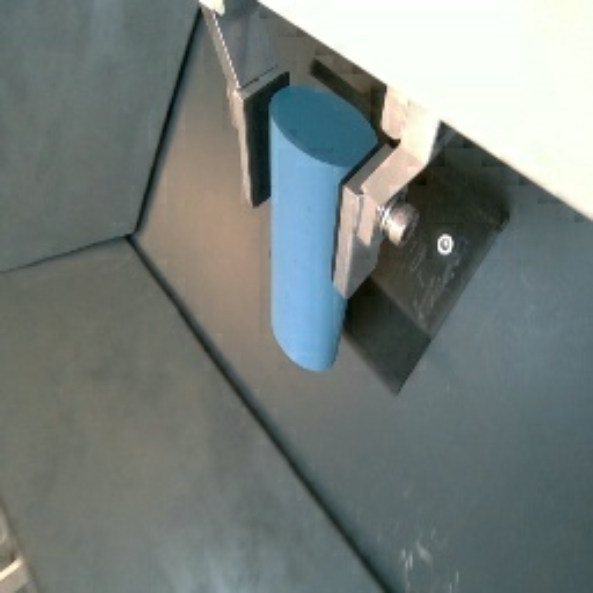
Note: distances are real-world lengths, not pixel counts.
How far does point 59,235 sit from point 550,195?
1.478ft

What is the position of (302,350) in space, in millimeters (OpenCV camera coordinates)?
(6, 19, 167)

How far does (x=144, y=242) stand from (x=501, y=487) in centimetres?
37.5

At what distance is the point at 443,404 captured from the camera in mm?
259

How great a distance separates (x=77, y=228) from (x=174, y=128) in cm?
14.3

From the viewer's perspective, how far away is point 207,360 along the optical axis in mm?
360

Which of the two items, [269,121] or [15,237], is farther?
[15,237]

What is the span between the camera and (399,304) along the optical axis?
10.22 inches

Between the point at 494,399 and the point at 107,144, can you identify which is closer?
the point at 494,399

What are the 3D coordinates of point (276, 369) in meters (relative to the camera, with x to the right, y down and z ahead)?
(-0.012, 0.050, 0.331)

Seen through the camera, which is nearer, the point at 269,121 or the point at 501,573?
the point at 269,121

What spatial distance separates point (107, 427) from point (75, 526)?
2.60 inches

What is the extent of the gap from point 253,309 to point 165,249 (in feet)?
0.40

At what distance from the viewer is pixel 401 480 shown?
281 mm

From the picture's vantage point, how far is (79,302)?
0.39m

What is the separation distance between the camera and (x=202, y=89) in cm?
33.7

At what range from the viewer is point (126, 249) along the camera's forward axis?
1.344ft

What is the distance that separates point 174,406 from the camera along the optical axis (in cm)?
34.5

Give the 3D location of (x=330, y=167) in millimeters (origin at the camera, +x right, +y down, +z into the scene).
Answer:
(13, -30, 113)

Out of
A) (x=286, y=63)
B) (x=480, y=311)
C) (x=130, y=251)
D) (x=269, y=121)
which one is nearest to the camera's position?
(x=269, y=121)

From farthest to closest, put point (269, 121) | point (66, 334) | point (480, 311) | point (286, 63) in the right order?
point (66, 334)
point (286, 63)
point (480, 311)
point (269, 121)

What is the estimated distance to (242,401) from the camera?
348mm

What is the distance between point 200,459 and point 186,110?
250 mm
